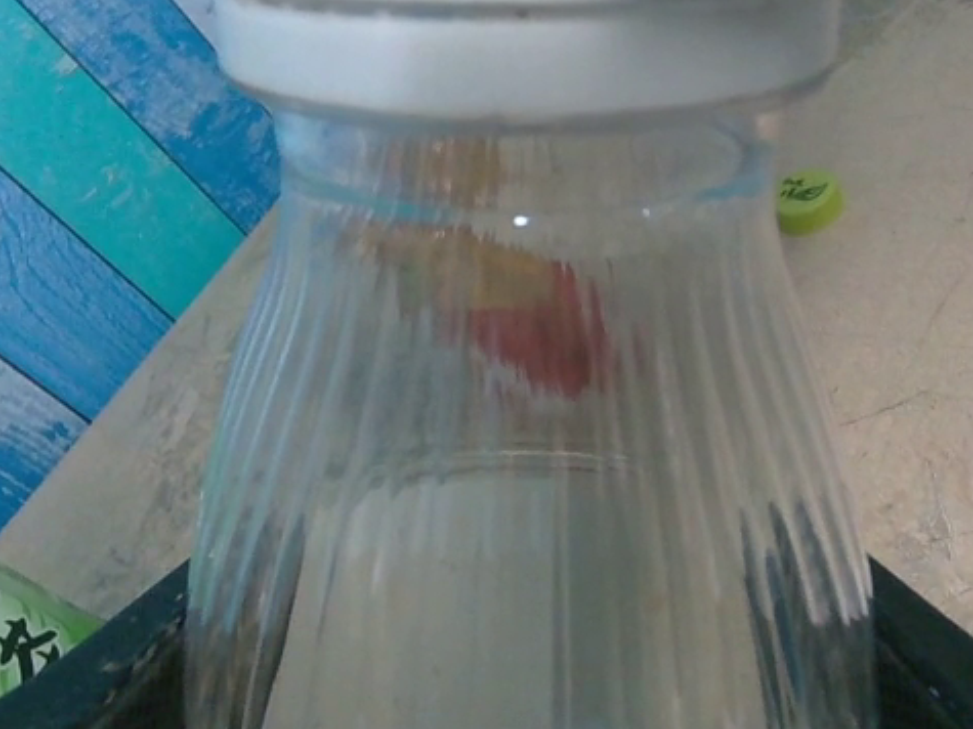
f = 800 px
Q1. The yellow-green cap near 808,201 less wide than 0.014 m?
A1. No

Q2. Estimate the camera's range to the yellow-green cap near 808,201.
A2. 0.337 m

